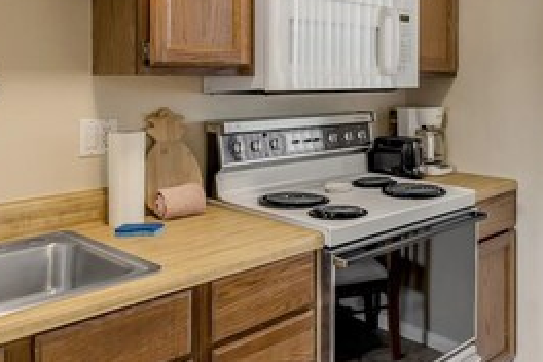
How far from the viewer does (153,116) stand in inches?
88.7

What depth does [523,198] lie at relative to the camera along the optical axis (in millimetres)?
2600

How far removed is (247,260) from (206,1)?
84 cm

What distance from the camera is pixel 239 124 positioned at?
2362 millimetres

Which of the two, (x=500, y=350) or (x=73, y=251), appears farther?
(x=500, y=350)

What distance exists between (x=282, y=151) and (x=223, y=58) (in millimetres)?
587

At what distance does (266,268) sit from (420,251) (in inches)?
25.2

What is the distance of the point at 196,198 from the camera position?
2.17 meters

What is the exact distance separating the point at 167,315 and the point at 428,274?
0.99 metres

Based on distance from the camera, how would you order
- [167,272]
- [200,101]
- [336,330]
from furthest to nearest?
[200,101] > [336,330] > [167,272]

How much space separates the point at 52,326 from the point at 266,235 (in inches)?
25.4

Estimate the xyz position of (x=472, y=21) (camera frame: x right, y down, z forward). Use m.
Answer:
(0.97, -0.77, 2.71)

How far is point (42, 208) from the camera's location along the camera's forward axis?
2.06 m

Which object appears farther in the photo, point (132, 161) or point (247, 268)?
point (132, 161)

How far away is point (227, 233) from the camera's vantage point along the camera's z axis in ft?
6.42

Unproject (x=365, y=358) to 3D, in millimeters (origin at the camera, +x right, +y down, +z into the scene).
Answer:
(319, 568, 2036)

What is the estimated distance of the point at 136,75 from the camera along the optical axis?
1.95 meters

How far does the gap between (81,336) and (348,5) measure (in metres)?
1.44

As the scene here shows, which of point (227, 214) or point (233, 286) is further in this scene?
point (227, 214)

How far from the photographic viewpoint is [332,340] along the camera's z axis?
193 cm

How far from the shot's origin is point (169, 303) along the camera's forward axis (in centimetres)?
161

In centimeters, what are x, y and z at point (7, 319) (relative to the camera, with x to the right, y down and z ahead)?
(-50, 26, 140)

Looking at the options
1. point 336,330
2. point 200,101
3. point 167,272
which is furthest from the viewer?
point 200,101
